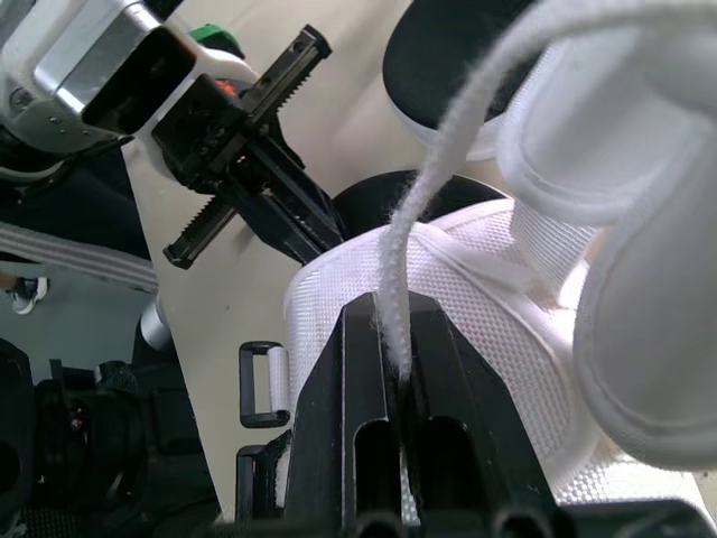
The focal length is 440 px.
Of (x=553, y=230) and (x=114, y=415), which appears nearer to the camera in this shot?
(x=553, y=230)

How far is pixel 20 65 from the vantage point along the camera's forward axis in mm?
126

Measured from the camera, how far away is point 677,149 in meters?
0.076

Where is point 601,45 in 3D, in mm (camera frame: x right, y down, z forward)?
(46, -43, 82)

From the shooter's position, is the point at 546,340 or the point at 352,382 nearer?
the point at 352,382

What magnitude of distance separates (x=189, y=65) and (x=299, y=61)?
0.147 ft

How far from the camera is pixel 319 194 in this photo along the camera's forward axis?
16.8cm

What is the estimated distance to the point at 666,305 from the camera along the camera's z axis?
0.249 ft

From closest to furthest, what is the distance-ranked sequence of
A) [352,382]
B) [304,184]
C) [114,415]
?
[352,382]
[304,184]
[114,415]

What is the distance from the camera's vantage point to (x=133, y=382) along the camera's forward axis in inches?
14.04

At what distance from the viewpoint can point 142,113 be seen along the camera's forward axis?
0.505 feet

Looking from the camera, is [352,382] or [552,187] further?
[552,187]

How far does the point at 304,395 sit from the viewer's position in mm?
65

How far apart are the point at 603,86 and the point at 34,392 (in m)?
0.358

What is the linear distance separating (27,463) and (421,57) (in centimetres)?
30.6

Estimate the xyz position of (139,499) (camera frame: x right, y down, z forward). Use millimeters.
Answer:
(-163, 168, 319)

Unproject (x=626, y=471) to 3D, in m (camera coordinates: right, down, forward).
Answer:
(0.056, 0.042, 0.090)

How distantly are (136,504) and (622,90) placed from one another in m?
0.381

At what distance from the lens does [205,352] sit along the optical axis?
239mm

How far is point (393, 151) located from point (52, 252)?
2.474 ft

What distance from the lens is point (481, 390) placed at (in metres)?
0.065

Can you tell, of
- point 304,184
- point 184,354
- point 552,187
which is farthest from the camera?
point 184,354

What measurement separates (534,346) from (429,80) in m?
0.109
